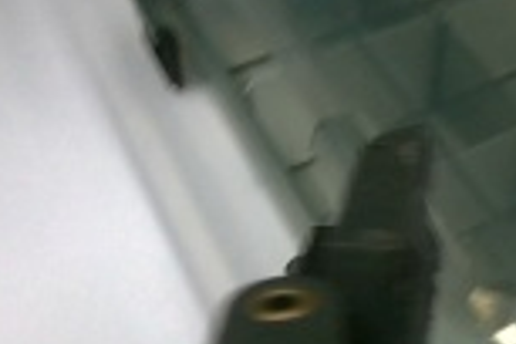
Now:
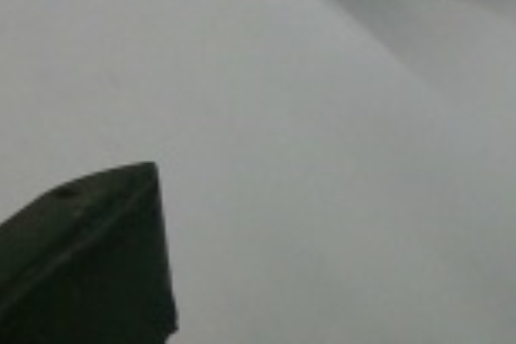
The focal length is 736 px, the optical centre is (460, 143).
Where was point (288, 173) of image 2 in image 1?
out of view
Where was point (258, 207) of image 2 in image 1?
out of view
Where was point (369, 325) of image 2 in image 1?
out of view
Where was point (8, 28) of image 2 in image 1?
out of view
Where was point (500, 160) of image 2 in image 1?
out of view
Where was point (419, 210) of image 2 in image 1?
out of view
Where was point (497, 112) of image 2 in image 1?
out of view
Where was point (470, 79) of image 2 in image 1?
out of view
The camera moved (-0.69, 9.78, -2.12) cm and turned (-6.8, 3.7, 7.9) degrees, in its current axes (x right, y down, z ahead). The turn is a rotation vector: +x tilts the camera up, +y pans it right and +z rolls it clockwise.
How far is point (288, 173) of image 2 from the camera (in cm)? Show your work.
Match in image 1: out of view, so can't triangulate
Estimated depth ≈ 17.4 cm
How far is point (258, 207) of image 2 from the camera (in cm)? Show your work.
Match in image 1: out of view, so can't triangulate
Estimated depth ≈ 16.9 cm
